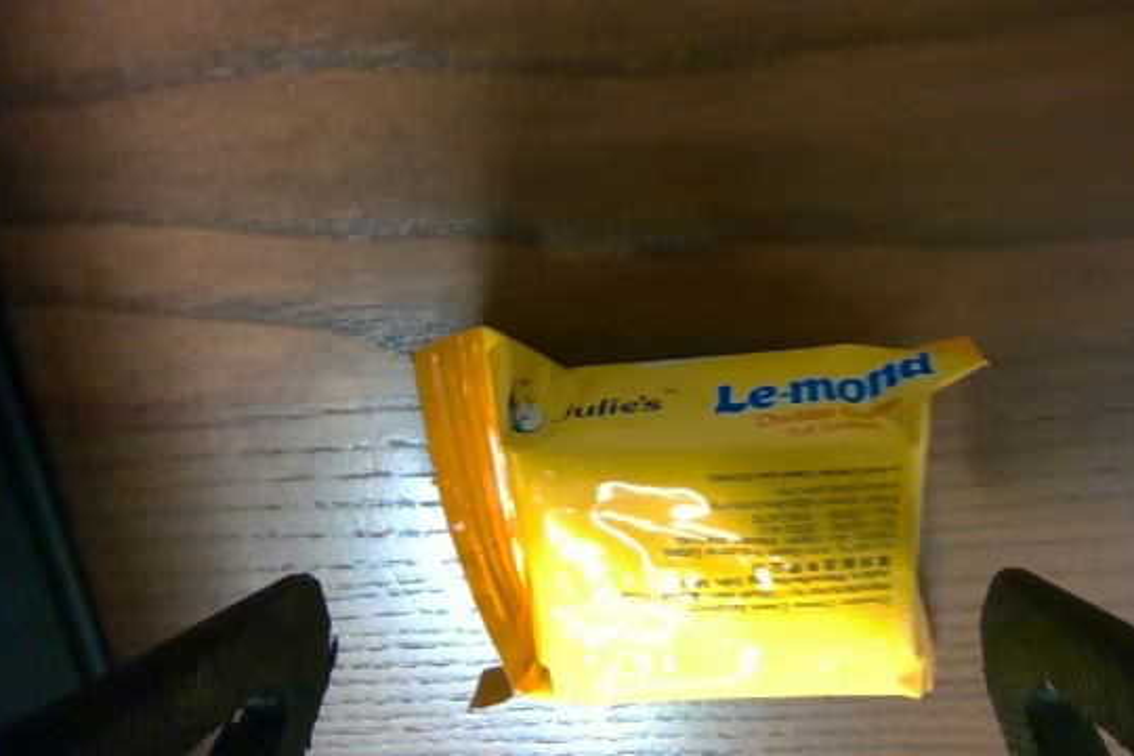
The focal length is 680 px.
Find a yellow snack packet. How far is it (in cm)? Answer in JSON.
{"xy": [681, 494], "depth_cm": 8.9}
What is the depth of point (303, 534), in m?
0.124
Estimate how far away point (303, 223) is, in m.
0.107
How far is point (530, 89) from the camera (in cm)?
10.0
